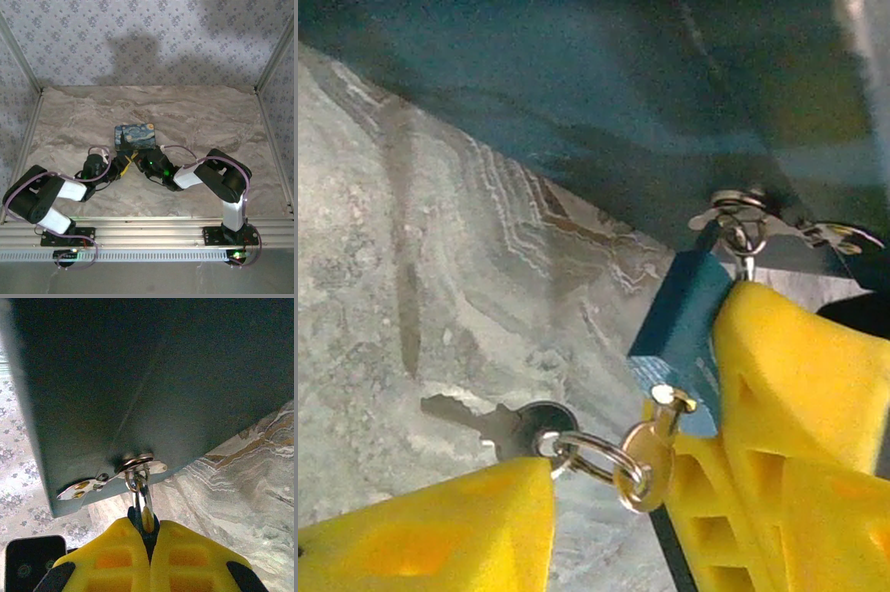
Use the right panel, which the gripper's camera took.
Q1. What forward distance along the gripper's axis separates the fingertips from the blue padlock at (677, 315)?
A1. 1.3 cm

